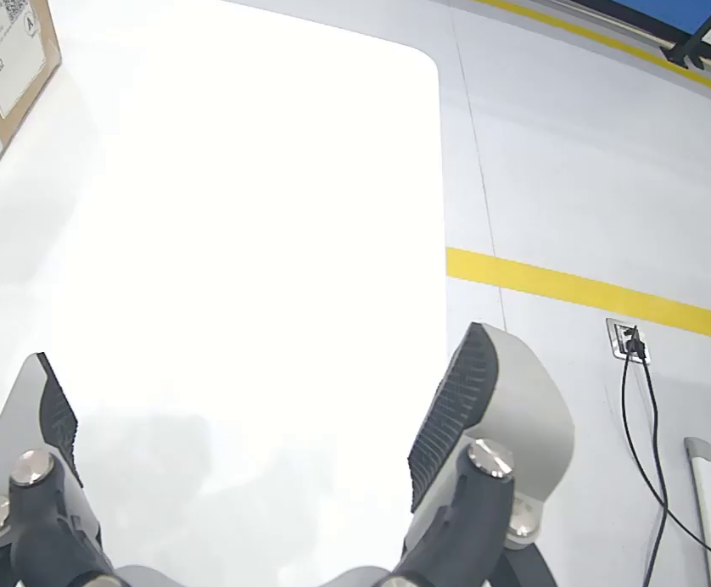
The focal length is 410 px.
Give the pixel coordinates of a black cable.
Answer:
(639, 406)

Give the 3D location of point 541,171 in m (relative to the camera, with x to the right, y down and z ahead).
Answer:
(0.623, -0.397, 1.513)

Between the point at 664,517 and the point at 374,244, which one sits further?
the point at 664,517

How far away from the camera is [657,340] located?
50.87 inches

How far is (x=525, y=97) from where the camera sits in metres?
1.72

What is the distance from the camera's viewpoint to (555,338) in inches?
44.46

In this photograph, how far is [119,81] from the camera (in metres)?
0.31

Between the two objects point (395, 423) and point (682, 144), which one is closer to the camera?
point (395, 423)

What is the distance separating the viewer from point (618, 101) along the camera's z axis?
1.92m

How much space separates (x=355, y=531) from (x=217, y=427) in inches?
3.59

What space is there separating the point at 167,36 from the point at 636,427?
1275mm

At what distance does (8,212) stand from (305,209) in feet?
0.67

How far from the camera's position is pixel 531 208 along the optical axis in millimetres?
1399

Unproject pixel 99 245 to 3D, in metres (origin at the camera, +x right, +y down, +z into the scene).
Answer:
(-0.165, -0.029, 0.243)

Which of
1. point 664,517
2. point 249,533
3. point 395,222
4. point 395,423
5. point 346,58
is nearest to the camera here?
point 249,533

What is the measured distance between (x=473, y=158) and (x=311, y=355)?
4.401 feet

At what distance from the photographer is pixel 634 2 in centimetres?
220.3

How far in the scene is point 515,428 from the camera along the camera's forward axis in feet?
0.27
